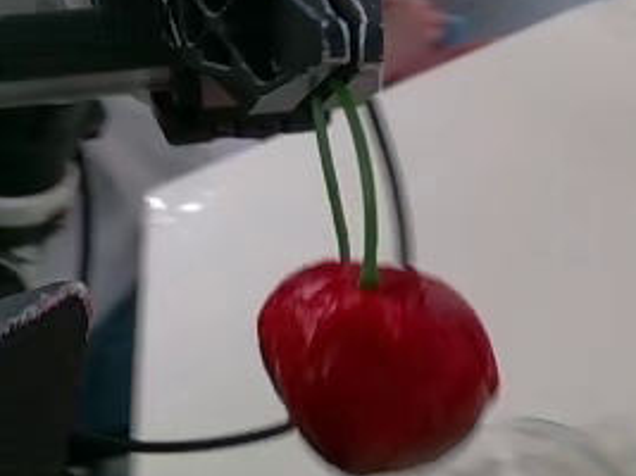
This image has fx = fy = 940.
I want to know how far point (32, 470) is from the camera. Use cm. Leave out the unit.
8.2

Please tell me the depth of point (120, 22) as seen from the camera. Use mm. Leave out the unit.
177

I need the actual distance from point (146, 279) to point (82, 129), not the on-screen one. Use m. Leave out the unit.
0.317

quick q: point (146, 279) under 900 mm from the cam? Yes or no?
Yes.

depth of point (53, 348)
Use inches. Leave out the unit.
3.6

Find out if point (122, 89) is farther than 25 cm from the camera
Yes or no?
No.

